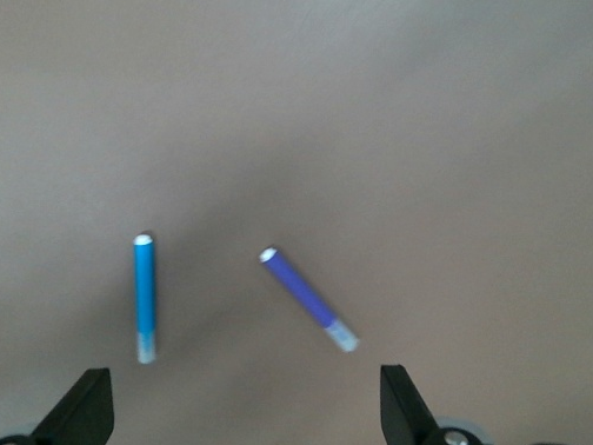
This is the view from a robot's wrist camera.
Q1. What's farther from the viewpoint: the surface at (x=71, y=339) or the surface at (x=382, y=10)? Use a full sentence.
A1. Comparing the surface at (x=71, y=339) with the surface at (x=382, y=10), the object at greater depth is the surface at (x=71, y=339).

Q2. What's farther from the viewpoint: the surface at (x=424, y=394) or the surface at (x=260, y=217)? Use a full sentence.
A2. Comparing the surface at (x=424, y=394) with the surface at (x=260, y=217), the object at greater depth is the surface at (x=424, y=394).

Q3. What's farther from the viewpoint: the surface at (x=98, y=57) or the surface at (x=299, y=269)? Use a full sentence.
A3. Comparing the surface at (x=98, y=57) with the surface at (x=299, y=269), the object at greater depth is the surface at (x=299, y=269).

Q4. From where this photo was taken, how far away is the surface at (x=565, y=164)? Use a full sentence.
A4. The camera sees the surface at (x=565, y=164) at a depth of 0.413 metres.

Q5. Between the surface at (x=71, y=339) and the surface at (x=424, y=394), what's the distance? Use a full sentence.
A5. The real-world distance between the surface at (x=71, y=339) and the surface at (x=424, y=394) is approximately 0.367 metres.

